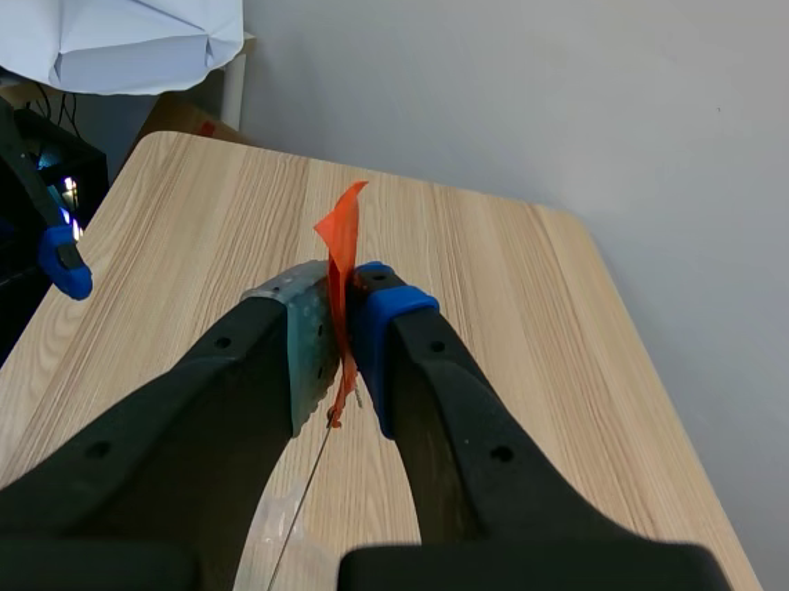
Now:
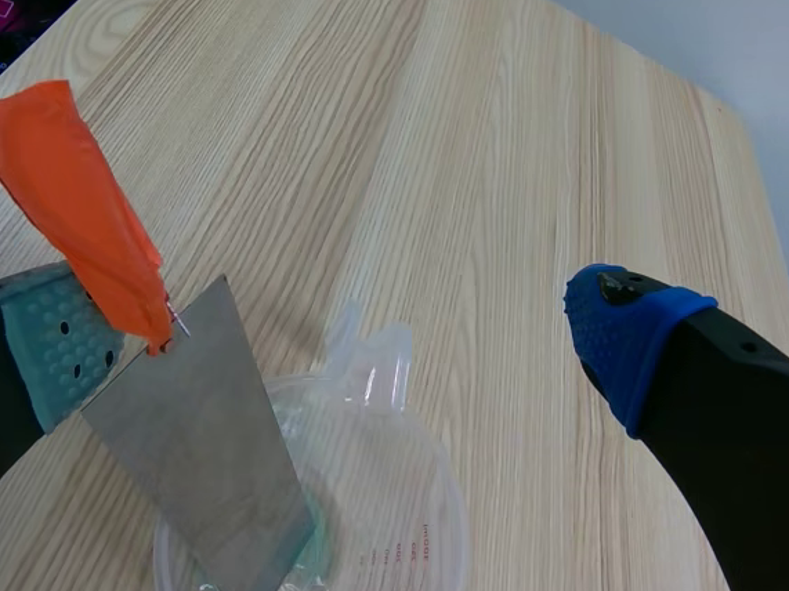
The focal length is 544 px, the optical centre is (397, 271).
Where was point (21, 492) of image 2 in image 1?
out of view
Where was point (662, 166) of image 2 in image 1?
[515, 279]
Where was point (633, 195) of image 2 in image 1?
[494, 311]
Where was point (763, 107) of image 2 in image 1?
[587, 205]
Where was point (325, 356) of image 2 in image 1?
[268, 514]
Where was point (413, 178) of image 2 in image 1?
hidden
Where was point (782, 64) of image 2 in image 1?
[586, 174]
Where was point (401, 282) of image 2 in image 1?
[317, 439]
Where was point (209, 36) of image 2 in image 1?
[140, 297]
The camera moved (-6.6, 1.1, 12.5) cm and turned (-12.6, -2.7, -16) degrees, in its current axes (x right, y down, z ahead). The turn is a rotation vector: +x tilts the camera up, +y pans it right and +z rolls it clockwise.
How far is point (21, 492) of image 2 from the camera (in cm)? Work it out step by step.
Match in image 1: out of view, so can't triangulate
Estimated depth: about 20.1 cm
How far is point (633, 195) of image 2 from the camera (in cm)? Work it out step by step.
Match in image 1: (494, 311)
Lens distortion: small
With the camera's turn undone = (494, 311) rotated by (12.6, 2.7, 16) degrees = (522, 221)
Disparity in x = 522 - 633 = -111 px
Pixels from centre = 522 - 397 = 125 px
Depth = (focal length * move right - pixels from centre * move ahead) / disparity = (544 * (-6.6) - 125 * 12.5) / (-111) = (-3590.4 - 1562.5) / (-111) = -5152.9 / (-111) = 46.4 cm
